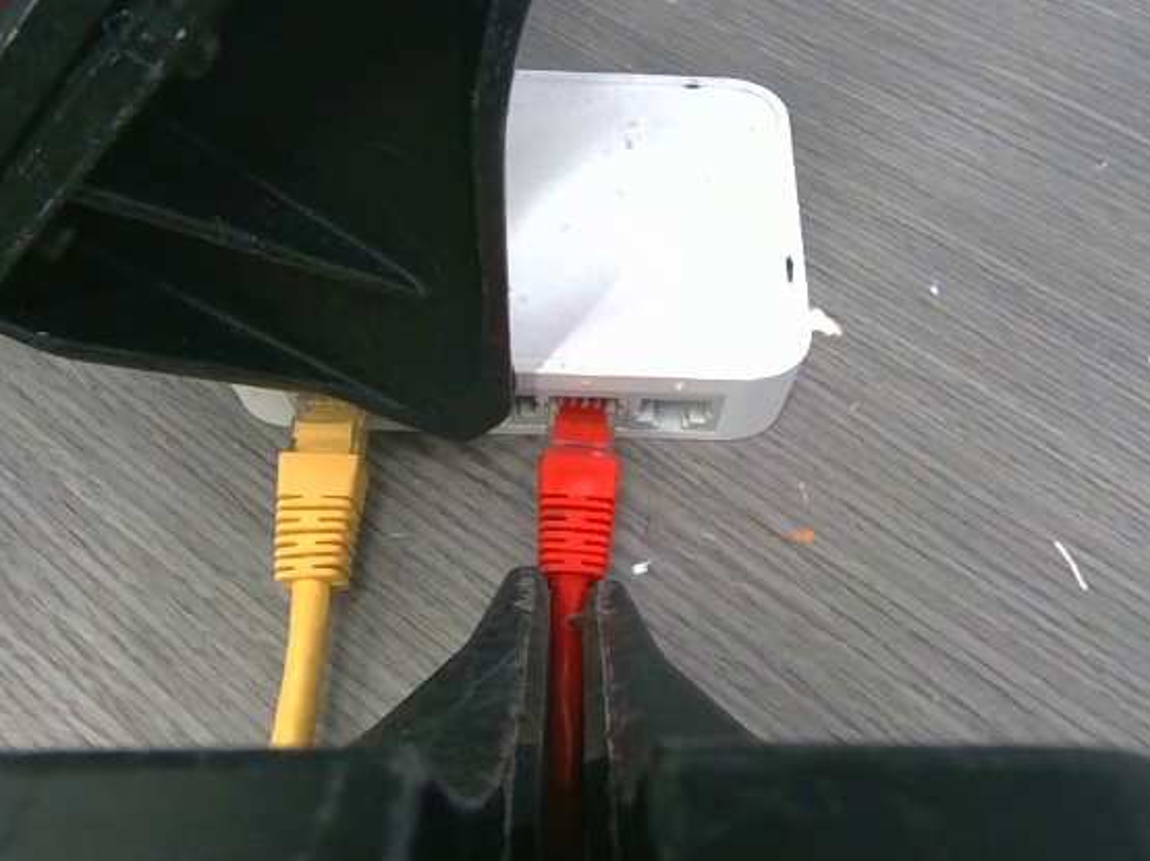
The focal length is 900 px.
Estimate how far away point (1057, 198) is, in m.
0.19
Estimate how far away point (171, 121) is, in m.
0.09
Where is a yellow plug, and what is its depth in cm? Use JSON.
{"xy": [320, 507], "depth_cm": 14.3}
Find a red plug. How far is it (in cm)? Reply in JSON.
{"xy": [576, 469], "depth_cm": 14.5}
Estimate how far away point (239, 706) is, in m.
0.14
